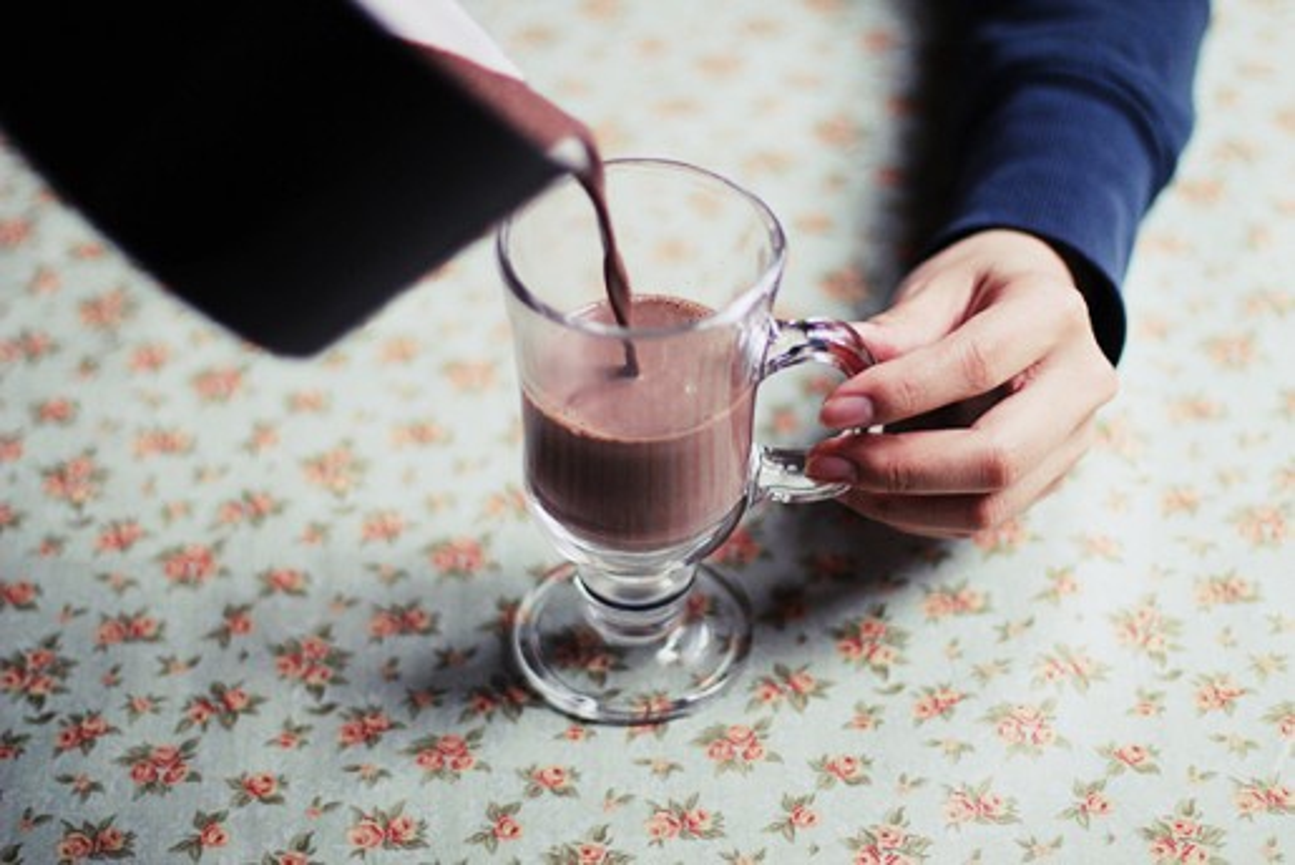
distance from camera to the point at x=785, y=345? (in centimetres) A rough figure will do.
55
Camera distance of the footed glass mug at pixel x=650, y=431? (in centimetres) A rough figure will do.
54
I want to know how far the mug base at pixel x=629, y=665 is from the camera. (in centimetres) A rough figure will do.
59
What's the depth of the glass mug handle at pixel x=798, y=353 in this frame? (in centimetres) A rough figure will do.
56
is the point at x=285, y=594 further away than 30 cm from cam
yep
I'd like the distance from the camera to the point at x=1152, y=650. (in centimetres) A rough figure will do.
59
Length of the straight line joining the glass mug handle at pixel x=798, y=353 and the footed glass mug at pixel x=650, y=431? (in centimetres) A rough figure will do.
5
